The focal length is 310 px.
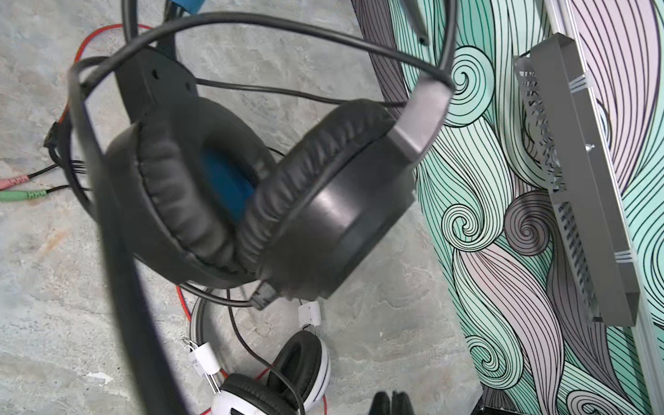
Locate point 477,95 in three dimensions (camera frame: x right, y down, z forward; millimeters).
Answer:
(303, -215, 619)

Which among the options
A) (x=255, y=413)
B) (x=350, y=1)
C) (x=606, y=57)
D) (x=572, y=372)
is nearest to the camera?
(x=255, y=413)

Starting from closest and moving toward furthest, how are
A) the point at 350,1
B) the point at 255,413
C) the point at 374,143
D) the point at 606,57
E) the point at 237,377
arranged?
1. the point at 374,143
2. the point at 255,413
3. the point at 237,377
4. the point at 606,57
5. the point at 350,1

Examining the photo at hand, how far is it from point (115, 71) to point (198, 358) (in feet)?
0.989

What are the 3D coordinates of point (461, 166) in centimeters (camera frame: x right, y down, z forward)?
(29.7, -8.7, 67.8)

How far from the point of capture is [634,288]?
43.9 cm

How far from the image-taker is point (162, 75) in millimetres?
198

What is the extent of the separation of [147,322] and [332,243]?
0.074 m

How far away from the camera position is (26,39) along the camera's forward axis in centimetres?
41.9

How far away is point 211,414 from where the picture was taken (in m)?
0.382

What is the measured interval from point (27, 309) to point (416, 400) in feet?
1.985

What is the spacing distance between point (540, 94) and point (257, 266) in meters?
0.455

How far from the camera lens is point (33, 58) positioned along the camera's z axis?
1.375ft

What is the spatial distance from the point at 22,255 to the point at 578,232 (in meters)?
0.655

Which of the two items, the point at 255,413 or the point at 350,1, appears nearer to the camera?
the point at 255,413

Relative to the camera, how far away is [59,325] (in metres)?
0.372

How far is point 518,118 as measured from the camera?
0.568 meters

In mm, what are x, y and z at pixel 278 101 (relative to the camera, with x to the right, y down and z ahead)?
(-86, -171, 587)

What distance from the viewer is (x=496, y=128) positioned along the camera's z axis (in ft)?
1.985

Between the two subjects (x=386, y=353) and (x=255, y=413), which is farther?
(x=386, y=353)

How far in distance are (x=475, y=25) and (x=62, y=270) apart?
71.7cm

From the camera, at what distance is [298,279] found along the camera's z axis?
0.468 feet

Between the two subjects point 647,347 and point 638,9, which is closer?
point 638,9
